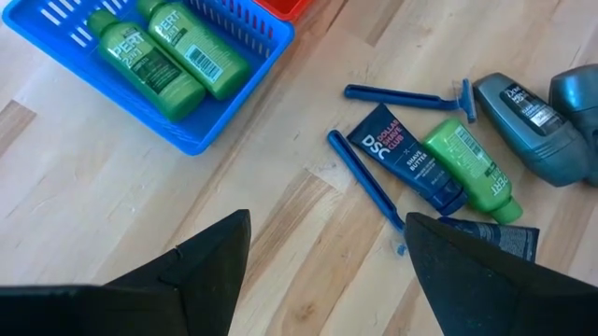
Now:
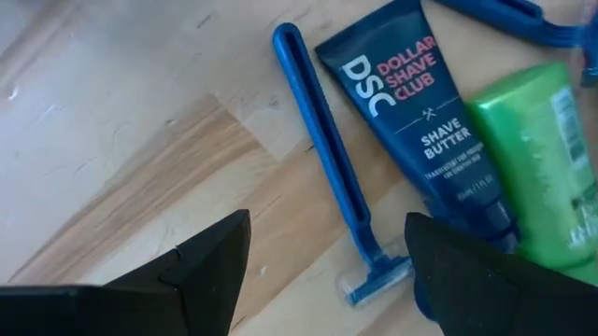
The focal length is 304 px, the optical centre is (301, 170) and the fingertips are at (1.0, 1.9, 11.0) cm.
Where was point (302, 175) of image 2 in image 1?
[356, 197]
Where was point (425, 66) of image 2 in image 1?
[397, 132]
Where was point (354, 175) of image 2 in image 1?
[381, 189]
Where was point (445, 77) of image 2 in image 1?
[408, 134]
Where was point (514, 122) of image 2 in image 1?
[443, 145]
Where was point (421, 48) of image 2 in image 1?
[393, 125]
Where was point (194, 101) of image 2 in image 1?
[297, 173]
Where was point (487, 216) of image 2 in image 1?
[448, 188]
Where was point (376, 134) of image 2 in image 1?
[385, 167]
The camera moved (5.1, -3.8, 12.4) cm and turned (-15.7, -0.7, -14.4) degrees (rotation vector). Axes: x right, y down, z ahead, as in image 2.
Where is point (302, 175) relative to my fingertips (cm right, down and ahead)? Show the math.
In image 1: (356, 197)
Lens distortion: small
Corrected for the turn = (356, 197) rotated by (15.7, 0.7, 14.4) degrees = (362, 127)
Shift in x = 362 - 302 = 60 px
Pixels from centre = 362 - 301 = 61 px
Depth = (focal length * move right - pixels from centre * move ahead) / shift = (304 * 5.1 - 61 * 12.4) / 60 = (1550.4 - 756.4) / 60 = 794 / 60 = 13.2 cm
Right of the camera = (x - centre x) * depth / focal length = (302 - 301) * 13.2 / 304 = 0.0 cm
Down from the camera = (y - centre y) * depth / focal length = (175 - 170) * 13.2 / 304 = 0.2 cm
Offset = (right, down, depth) - fingertips = (0.0, 0.2, 13.2) - (1.0, 1.9, 11.0) = (-1.0, -1.7, 2.2) cm
If I closed now, would that point be between the fingertips? no
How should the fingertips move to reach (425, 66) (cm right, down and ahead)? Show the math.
In image 1: (397, 132)
Lens distortion: small
Corrected for the turn = (397, 132) rotated by (15.7, 0.7, 14.4) degrees = (425, 71)
Shift in y = 71 - 66 = 5 px, too small to triangulate
Depth by eye: about 11.4 cm
Right of the camera = (x - centre x) * depth / focal length = (425 - 301) * 11.4 / 304 = 4.7 cm
Down from the camera = (y - centre y) * depth / focal length = (66 - 170) * 11.4 / 304 = -3.9 cm
Offset = (right, down, depth) - fingertips = (4.7, -3.9, 11.4) - (1.0, 1.9, 11.0) = (3.7, -5.8, 0.4) cm
If I closed now, would that point be between the fingertips? no
